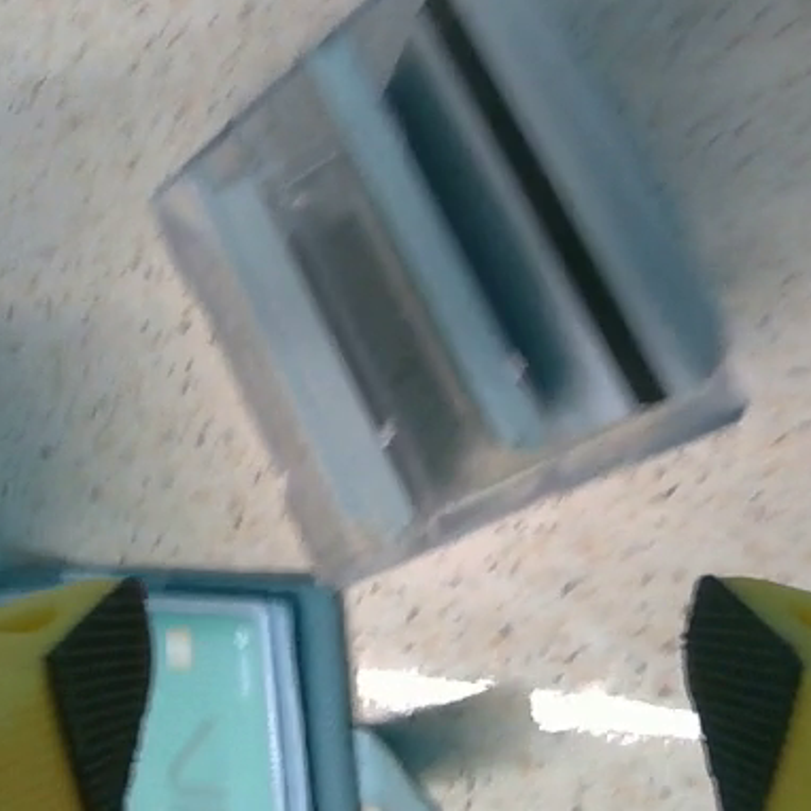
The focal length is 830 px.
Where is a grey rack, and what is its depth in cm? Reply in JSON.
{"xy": [361, 347], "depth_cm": 16.7}
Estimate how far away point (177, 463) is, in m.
0.26
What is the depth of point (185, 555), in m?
0.26
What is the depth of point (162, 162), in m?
0.26
